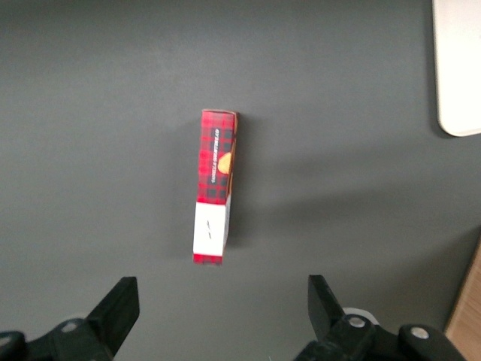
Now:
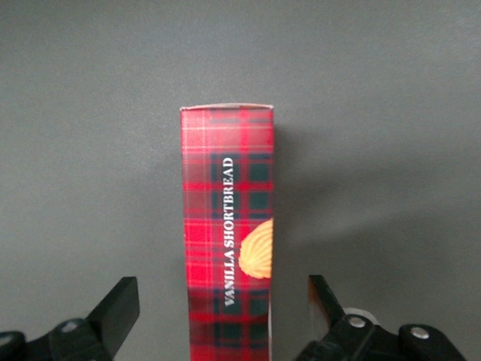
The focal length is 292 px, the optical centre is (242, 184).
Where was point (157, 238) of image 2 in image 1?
[177, 164]
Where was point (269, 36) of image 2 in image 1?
[242, 70]
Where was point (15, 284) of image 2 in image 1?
[101, 181]
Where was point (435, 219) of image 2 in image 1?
[311, 167]
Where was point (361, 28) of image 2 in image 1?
[286, 72]
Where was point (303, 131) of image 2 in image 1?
[253, 118]
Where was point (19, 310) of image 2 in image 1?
[102, 194]
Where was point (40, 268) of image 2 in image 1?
[115, 173]
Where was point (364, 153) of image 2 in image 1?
[281, 132]
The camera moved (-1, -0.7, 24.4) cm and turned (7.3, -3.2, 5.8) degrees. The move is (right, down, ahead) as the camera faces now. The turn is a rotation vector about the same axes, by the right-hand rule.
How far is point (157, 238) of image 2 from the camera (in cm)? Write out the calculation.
Match in image 1: (177, 164)
Lens distortion: small
Without the rotation = (177, 164) rotated by (-7.3, 3.2, -5.8) degrees = (194, 207)
Parallax in x = 194 - 157 = 37 px
Pixels from centre = 194 - 242 = -48 px
Depth = (focal length × move right - pixels from centre × move ahead) / parallax = (292 × (-1) - (-48) × 24.4) / 37 = (-292 - (-1171.2)) / 37 = 879.2 / 37 = 23.8 cm
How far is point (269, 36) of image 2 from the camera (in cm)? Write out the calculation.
Match in image 1: (242, 70)
Lens distortion: small
Without the rotation = (242, 70) rotated by (-7.3, 3.2, -5.8) degrees = (249, 111)
Parallax in y = 111 - 36 = 75 px
Pixels from centre = 111 - 184 = -73 px
Depth = (focal length × move down - pixels from centre × move ahead) / parallax = (292 × (-0.7) - (-73) × 24.4) / 75 = (-204.4 - (-1781.2)) / 75 = 1576.8 / 75 = 21.0 cm
